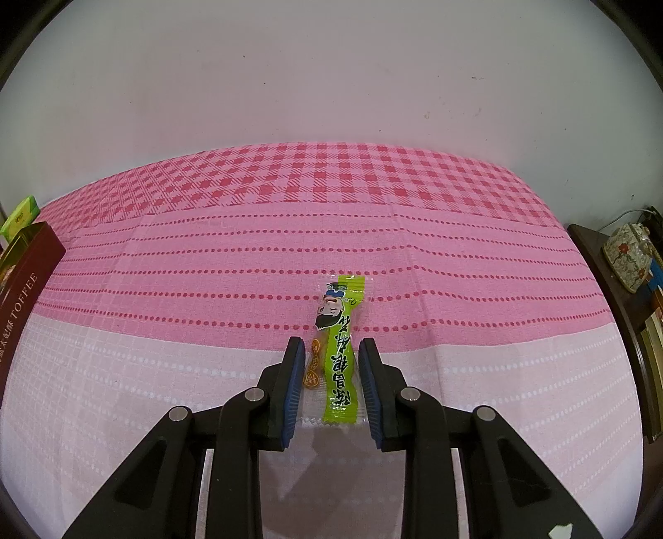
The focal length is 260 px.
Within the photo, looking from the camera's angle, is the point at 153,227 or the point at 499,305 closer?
the point at 499,305

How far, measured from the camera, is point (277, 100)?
10.27 inches

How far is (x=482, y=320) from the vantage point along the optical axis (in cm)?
13.9

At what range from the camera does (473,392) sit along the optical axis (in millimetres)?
111

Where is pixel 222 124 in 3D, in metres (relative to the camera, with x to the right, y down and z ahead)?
(-0.147, -0.214, 0.279)

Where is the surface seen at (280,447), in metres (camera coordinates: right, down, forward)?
(-0.015, 0.050, 0.064)

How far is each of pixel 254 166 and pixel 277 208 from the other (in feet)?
0.318

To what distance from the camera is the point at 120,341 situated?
124mm

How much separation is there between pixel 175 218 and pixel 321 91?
0.743ft

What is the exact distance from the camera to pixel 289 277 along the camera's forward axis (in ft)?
0.524

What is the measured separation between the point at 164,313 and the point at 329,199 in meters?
0.160

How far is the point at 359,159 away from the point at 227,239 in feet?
0.595

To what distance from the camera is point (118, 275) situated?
0.520ft

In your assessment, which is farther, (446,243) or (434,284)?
(446,243)

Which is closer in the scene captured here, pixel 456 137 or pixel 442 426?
pixel 442 426

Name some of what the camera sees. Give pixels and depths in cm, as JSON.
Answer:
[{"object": "green snack stick", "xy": [338, 344], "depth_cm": 11.5}]

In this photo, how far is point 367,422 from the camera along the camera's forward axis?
10.5 cm

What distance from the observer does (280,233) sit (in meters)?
0.187
